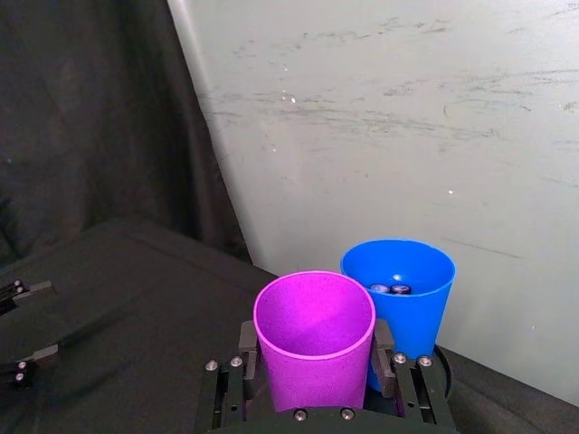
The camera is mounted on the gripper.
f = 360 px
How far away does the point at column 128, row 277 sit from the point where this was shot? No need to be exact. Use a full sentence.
The z-distance from the camera to the point at column 128, row 277 is 23 inches.
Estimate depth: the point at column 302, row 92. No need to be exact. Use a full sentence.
From where the picture was taken, the point at column 302, row 92 is about 27 inches away.
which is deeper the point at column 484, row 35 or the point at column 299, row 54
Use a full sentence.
Measured from the camera, the farther of the point at column 484, row 35 and the point at column 299, row 54 is the point at column 299, row 54.
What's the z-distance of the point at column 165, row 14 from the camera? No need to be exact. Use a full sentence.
The camera is separated from the point at column 165, row 14 by 30 inches.
